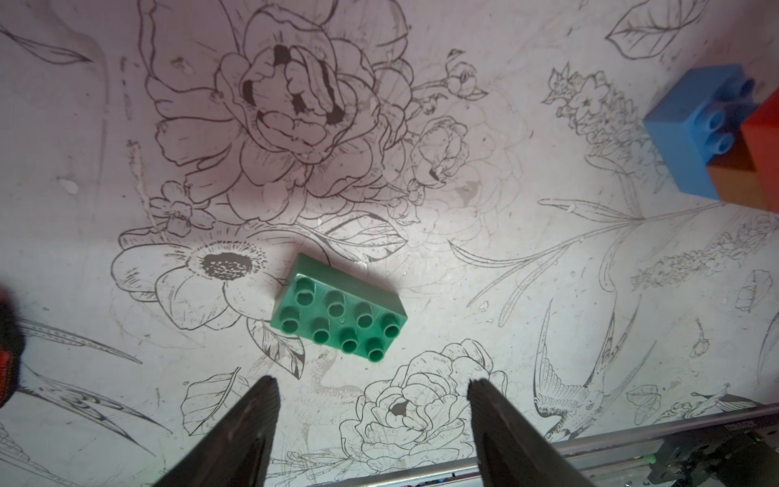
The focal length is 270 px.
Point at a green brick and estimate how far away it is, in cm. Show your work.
Position in the image: (331, 308)
Edge pixels: (282, 288), (395, 337)
Apparent span = √((395 − 282)² + (337 − 288)²) = 123 px
Actual span ≈ 6.2 cm
Depth = focal length × actual span ÷ apparent span = 270 × 6.2 ÷ 123 = 13.6 cm
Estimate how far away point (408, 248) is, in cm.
15.3
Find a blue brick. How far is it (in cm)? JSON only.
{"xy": [696, 119], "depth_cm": 13.4}
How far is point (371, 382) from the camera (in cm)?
18.7
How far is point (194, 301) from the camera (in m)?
0.142
